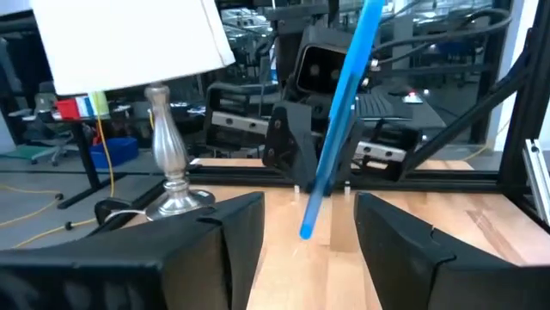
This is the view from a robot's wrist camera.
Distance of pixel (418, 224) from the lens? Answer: 78 mm.
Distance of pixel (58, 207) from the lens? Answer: 2525 mm.
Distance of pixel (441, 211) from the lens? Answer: 502 mm.
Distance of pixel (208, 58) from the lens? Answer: 368 mm.
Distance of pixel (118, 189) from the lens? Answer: 2813 mm.
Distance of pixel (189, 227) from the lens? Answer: 64 mm.
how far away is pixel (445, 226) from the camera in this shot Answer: 459 mm.
